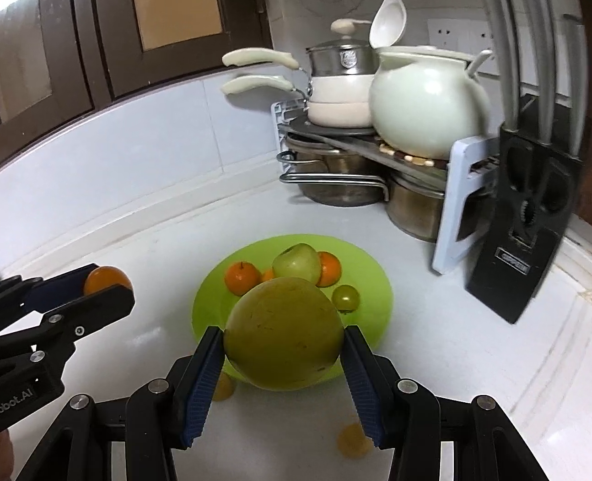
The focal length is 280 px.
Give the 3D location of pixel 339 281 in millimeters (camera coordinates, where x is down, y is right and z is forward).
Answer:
(48, 52, 328)

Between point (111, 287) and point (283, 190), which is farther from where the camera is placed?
point (283, 190)

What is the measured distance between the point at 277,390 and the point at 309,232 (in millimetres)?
334

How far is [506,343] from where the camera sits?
0.226 m

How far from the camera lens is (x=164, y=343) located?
283 mm

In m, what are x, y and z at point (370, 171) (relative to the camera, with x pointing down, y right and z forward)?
(-0.110, 0.119, 0.430)

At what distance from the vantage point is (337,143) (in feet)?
1.274

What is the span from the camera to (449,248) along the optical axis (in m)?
0.285

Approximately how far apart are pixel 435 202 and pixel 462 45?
27.8cm

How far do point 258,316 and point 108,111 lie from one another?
0.499 metres

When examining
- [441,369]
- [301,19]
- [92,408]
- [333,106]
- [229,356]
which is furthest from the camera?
[301,19]

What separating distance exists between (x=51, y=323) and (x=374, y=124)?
1.207 feet

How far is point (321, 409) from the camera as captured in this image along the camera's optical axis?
0.210 m

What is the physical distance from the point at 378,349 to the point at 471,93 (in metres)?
0.284

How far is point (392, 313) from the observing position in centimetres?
28.8

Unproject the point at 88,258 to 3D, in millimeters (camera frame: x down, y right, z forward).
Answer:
(31, -411, 448)

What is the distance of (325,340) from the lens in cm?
10.3

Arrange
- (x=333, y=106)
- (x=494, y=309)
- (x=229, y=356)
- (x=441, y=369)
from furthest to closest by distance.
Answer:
(x=333, y=106) → (x=494, y=309) → (x=441, y=369) → (x=229, y=356)

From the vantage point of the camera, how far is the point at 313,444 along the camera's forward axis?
184 millimetres

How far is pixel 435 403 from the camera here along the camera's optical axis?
6.4 centimetres

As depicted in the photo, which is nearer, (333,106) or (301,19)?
(333,106)

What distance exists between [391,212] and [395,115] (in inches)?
6.71

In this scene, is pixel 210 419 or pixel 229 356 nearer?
pixel 229 356
